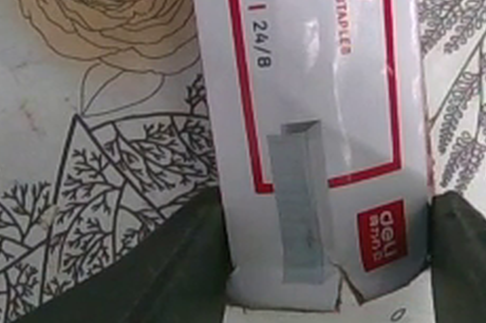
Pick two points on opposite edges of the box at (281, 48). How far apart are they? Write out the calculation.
Actual span ≈ 3.4 cm
Edge pixels: (204, 57), (417, 34)
Apparent span = √((417 - 204)² + (57 - 34)²) = 214 px
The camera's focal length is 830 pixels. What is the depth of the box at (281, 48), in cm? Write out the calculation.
Depth = focal length × actual span / apparent span = 830 × 3.4 / 214 = 13.2 cm
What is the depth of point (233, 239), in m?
0.131
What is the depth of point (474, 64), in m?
0.152
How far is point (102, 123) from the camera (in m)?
0.147
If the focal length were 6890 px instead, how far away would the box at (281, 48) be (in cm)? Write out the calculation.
Depth = focal length × actual span / apparent span = 6890 × 3.4 / 214 = 109.5 cm
